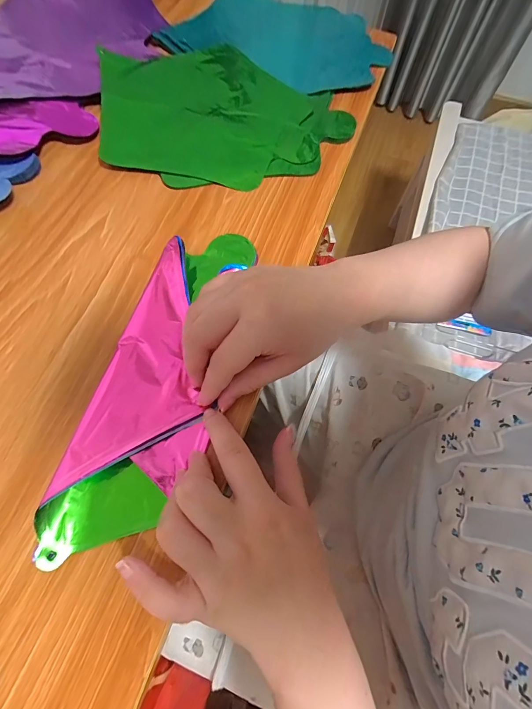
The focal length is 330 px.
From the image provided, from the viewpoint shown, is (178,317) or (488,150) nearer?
(178,317)

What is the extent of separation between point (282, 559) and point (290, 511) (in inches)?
1.10

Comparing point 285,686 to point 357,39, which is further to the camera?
point 357,39

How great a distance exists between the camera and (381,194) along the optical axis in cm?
162.9

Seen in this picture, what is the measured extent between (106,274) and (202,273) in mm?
85

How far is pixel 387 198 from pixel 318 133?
4.861 feet

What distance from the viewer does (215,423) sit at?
231 millimetres

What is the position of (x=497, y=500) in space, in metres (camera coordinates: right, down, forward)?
(0.168, 0.106, 0.242)

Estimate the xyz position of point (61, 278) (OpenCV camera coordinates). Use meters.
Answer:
(-0.179, -0.066, 0.291)

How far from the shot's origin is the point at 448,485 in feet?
0.949

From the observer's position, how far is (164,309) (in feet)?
0.897

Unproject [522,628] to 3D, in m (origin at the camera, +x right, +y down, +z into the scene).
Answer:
(0.149, 0.159, 0.194)

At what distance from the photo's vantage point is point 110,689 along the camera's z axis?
184 mm

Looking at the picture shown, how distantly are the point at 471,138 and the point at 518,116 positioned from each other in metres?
1.064

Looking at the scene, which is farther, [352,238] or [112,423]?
[352,238]

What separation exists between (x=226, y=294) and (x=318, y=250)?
34.35 inches

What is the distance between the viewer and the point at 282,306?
0.678 feet

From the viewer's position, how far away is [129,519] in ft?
0.715

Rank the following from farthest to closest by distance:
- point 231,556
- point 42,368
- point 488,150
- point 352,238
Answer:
1. point 352,238
2. point 488,150
3. point 42,368
4. point 231,556

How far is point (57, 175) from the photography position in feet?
1.135

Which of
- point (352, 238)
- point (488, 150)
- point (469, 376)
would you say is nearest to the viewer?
point (469, 376)

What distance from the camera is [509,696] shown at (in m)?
0.186

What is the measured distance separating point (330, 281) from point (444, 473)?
0.206 m
